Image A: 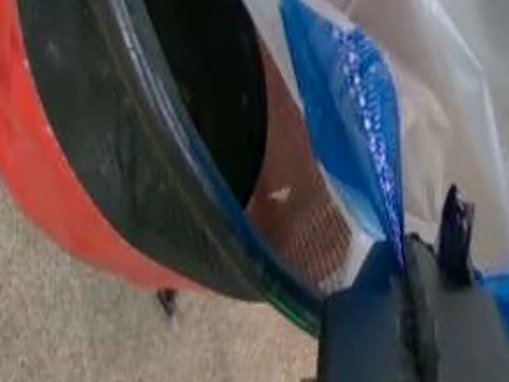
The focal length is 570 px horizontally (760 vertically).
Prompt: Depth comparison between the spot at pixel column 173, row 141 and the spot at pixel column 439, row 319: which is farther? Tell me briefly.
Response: Farther: the spot at pixel column 173, row 141

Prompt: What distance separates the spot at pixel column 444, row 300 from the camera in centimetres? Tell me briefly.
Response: I'd say 11.1 cm.

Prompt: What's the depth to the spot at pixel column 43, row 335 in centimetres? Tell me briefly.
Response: Maybe 43.2 cm.

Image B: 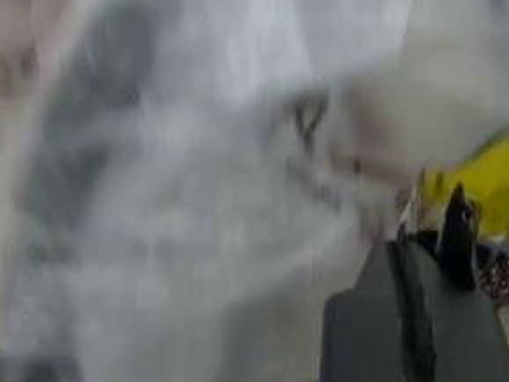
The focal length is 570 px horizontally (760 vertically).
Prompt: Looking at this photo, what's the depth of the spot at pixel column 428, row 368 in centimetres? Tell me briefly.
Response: It's 9.8 cm away.

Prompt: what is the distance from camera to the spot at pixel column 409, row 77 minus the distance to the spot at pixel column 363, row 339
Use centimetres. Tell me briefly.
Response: It's 6.8 cm farther away.

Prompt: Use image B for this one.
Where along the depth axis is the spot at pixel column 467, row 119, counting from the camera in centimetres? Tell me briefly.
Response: It's about 18.4 cm away.

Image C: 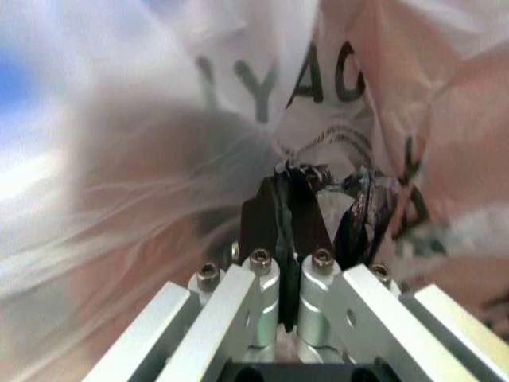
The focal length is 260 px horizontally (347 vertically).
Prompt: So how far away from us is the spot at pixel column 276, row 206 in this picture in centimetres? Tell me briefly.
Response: Roughly 11.6 cm.

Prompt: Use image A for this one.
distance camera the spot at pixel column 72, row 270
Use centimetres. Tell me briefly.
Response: Looks like 45.8 cm.

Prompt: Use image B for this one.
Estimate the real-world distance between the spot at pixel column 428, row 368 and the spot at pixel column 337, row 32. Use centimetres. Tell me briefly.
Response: Somewhere around 9.1 cm.

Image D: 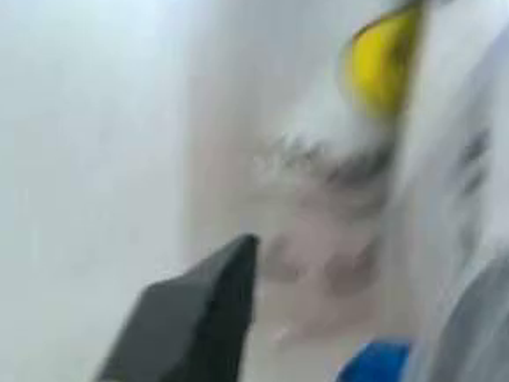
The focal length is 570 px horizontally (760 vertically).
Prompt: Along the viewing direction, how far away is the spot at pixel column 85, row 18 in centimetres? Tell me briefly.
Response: About 37.2 cm.

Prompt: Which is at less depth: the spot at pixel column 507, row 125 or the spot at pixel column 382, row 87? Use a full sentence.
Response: The spot at pixel column 382, row 87 is closer to the camera.

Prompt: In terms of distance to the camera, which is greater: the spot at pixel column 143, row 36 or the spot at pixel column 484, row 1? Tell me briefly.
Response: It would be the spot at pixel column 143, row 36.

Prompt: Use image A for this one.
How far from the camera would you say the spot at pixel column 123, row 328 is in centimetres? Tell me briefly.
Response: Looks like 45.7 cm.

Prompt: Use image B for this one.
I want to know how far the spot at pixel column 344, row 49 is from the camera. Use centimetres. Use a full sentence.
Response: The spot at pixel column 344, row 49 sits about 16.9 cm away.

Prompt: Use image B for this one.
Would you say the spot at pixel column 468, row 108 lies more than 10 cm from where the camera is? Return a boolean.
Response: true

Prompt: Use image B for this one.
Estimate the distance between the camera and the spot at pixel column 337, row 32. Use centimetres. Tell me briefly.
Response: Roughly 16.8 cm from the viewpoint.

